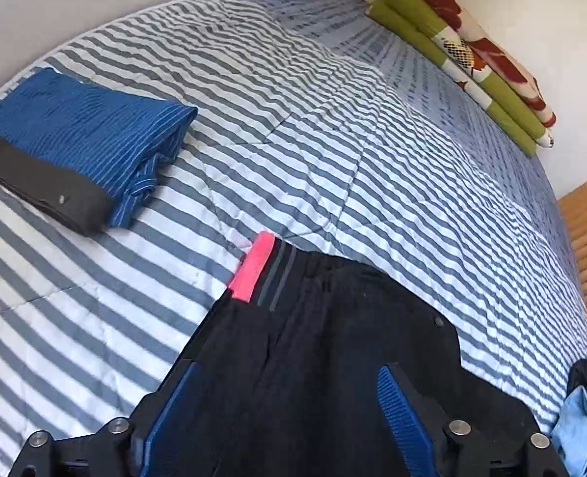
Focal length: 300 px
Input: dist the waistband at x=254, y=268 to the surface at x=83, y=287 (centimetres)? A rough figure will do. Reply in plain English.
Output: Between the waistband at x=254, y=268 and the surface at x=83, y=287, the distance is 12cm.
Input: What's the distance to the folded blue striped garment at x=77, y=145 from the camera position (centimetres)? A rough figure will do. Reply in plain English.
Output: The folded blue striped garment at x=77, y=145 appears at a camera distance of 19cm.
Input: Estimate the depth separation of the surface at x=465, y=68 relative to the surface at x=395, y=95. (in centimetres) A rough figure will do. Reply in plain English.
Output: The extra depth of the surface at x=465, y=68 over the surface at x=395, y=95 is 38cm.
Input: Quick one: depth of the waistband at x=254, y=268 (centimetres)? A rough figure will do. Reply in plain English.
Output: The z-distance from the camera to the waistband at x=254, y=268 is 22cm.
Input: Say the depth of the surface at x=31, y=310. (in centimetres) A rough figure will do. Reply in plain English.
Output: Looking through the camera, the surface at x=31, y=310 is about 14cm away.
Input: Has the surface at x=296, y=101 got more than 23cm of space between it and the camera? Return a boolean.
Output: true
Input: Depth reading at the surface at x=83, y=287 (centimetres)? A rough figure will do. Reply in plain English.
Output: The depth of the surface at x=83, y=287 is 17cm.
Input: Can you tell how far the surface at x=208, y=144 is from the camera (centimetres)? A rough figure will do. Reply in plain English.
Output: The camera sees the surface at x=208, y=144 at a depth of 26cm.
